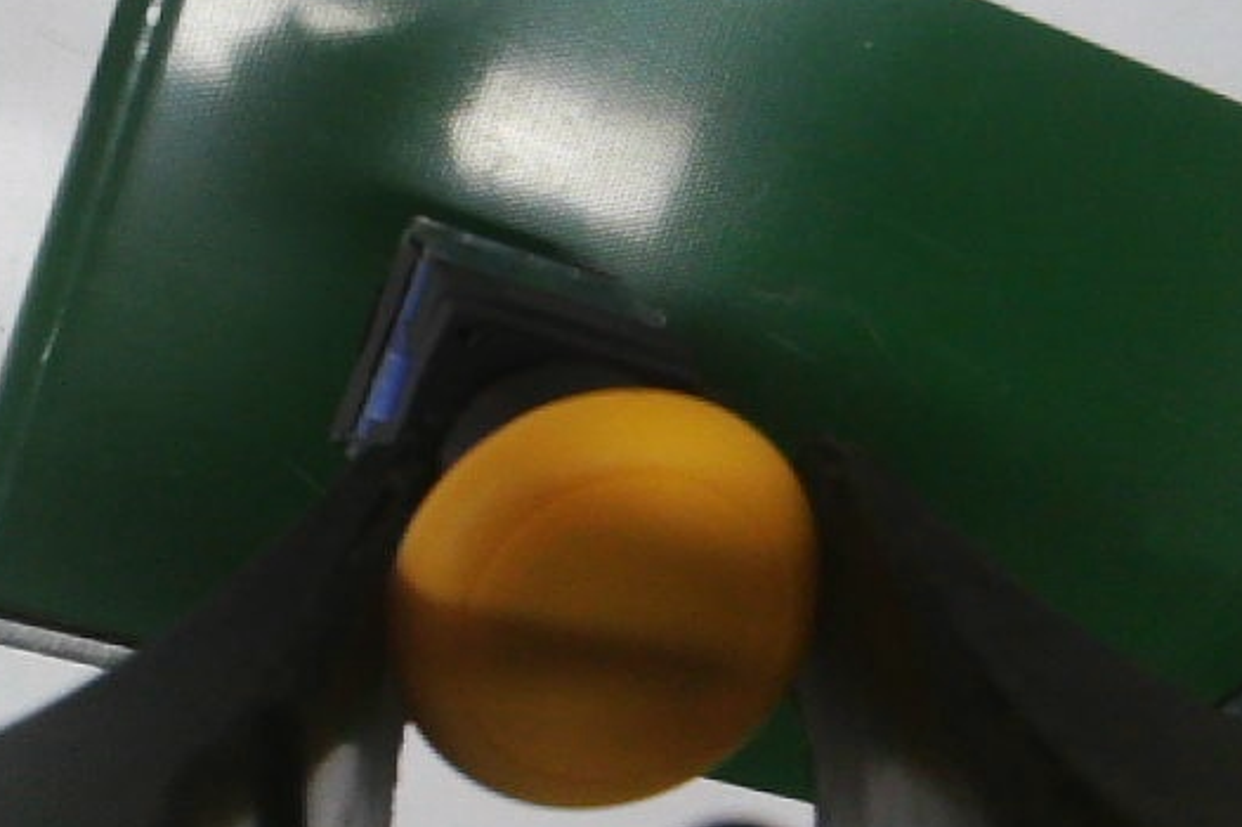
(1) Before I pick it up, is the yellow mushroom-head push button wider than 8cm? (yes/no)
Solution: No.
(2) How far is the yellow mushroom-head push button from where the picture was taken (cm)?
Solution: 10cm.
